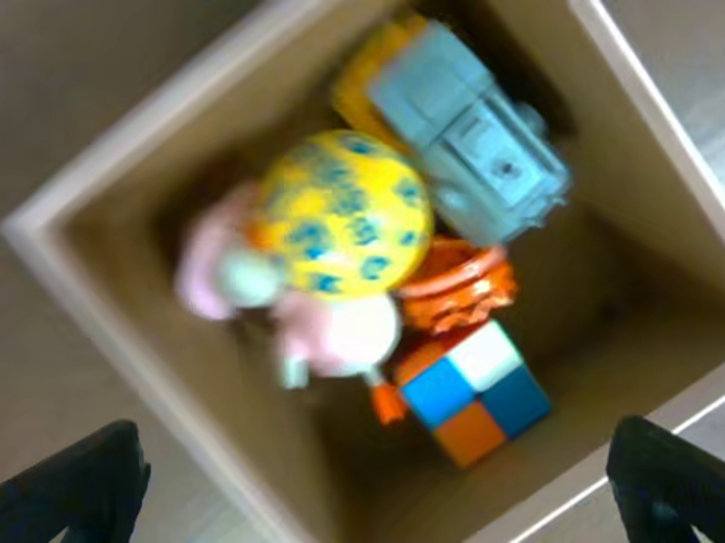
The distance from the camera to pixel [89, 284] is 0.167 m.
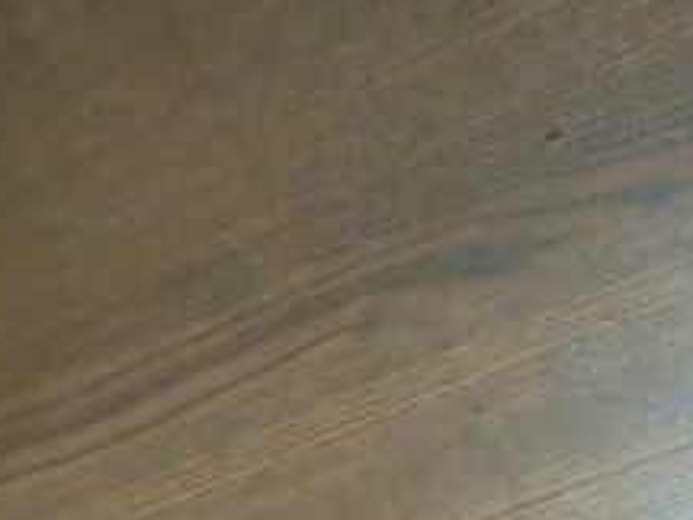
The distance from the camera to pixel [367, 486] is 0.346 m.
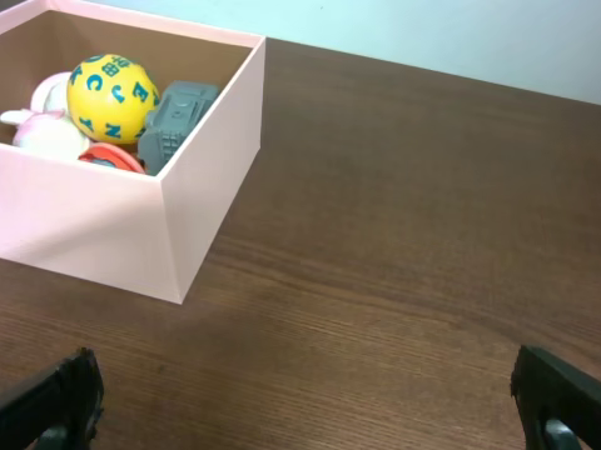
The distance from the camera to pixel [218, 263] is 0.286 m.
